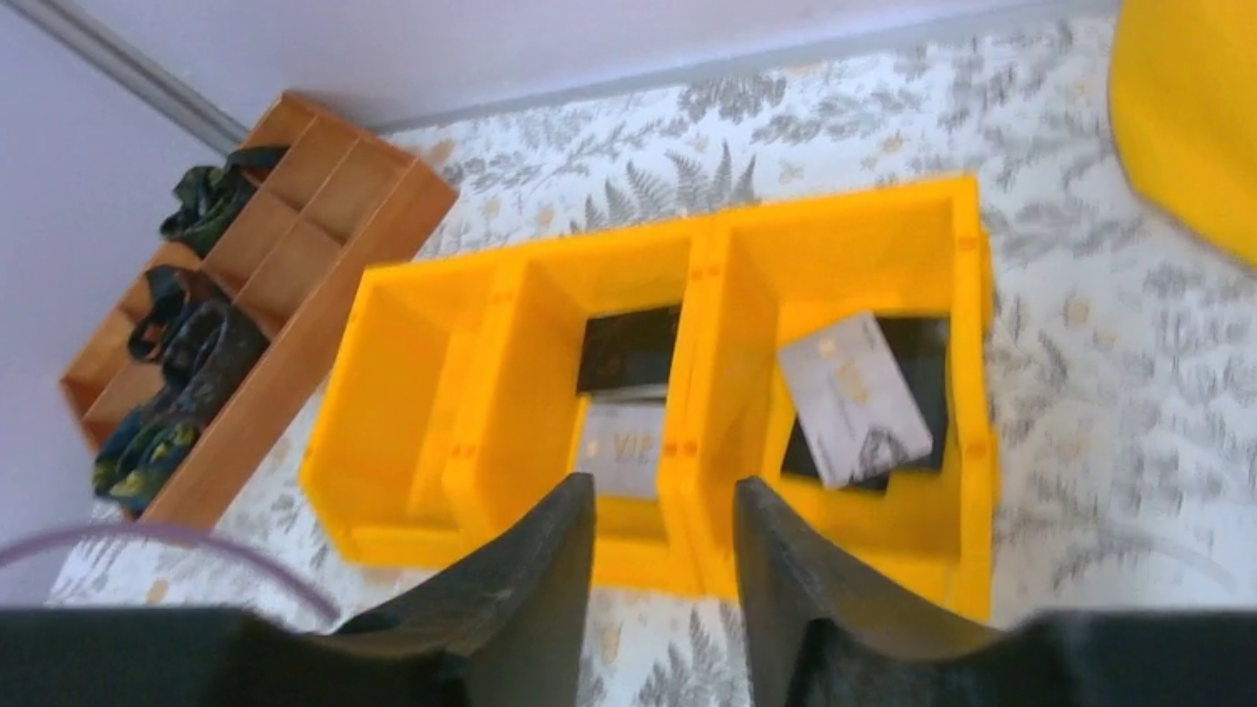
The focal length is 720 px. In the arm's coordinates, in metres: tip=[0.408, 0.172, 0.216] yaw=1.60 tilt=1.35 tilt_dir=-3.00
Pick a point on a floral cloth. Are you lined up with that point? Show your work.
Floral cloth: pixel (1177, 504)
Spot straight below the gripper: (871, 629)
Error right in the picture ~ 0.128 m
Error up in the picture ~ 0.041 m
Picture right, in the arm's axes = (cos(yaw), sin(yaw)) = (cos(1.60), sin(1.60)) = (-0.029, 1.000)
Picture up, in the arm's axes = (-sin(yaw), cos(yaw)) = (-1.000, -0.029)
Move = error right * picture right + error up * picture up = 0.128 * (-0.029, 1.000) + 0.041 * (-1.000, -0.029) = (-0.045, 0.127) m
Goal = tip + move = (0.408, 0.172) + (-0.045, 0.127) = (0.363, 0.299) m
Length of the move = sqrt((-0.045)**2 + 0.127**2) = 0.135 m
Lined up (within 0.02 m)? 0.135 >= 0.02, so no
